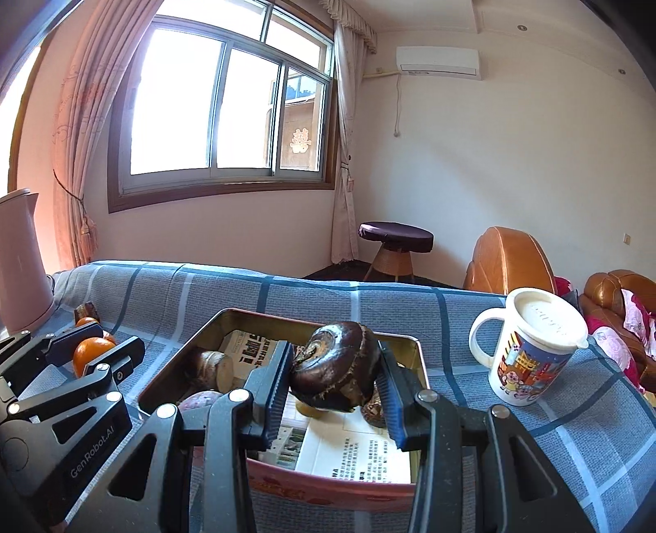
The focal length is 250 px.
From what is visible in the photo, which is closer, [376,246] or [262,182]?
[262,182]

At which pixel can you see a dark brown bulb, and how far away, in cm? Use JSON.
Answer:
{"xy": [332, 369], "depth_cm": 8.9}

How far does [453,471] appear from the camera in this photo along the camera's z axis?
0.043 metres

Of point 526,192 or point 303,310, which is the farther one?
point 526,192

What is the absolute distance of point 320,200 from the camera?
6.857 ft

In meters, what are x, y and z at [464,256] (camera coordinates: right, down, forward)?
(1.242, -0.244, 2.102)

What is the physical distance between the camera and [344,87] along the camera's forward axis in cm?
169.6

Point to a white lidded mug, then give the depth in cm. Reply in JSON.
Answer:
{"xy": [529, 361], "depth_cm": 16.3}

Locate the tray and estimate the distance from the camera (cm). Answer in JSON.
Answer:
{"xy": [410, 340], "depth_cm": 22.7}

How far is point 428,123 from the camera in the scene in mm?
1852

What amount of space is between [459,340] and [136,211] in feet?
4.162

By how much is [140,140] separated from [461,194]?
2.380m

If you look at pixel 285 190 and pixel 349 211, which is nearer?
pixel 285 190

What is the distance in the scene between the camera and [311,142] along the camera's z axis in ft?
6.402

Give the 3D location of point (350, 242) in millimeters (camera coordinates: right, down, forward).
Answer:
(194, -379, 2408)

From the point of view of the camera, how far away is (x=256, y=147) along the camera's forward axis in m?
1.489

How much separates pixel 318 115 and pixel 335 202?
0.841 metres

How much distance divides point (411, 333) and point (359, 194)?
234.1cm

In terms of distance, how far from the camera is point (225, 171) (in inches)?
51.21

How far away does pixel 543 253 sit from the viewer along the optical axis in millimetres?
900
